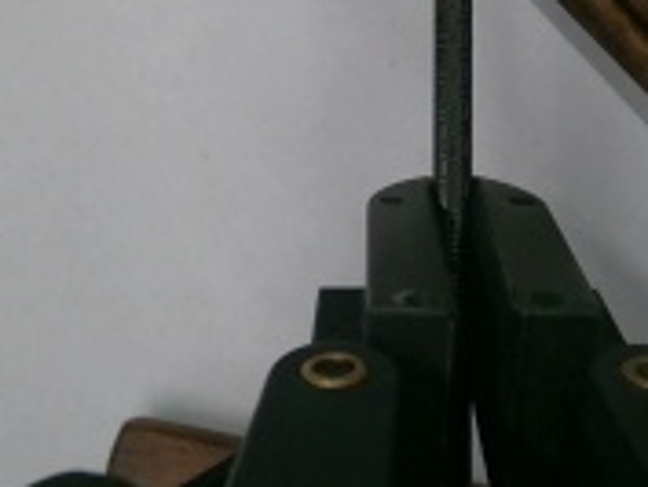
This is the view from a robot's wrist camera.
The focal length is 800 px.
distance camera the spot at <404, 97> Roughly 13.8 centimeters.
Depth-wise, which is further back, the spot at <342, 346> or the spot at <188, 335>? The spot at <188, 335>, by depth.
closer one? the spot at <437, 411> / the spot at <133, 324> The nearer one is the spot at <437, 411>.
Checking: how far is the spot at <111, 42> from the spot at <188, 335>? Straight line: 5.8 centimeters.
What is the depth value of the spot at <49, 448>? I'd estimate 13.4 centimeters.
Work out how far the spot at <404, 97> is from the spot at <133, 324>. My estimate is 6.0 centimeters.
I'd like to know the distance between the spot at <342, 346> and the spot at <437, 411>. It's about 1.1 centimeters.
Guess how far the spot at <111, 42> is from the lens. The depth is 15.0 centimeters.
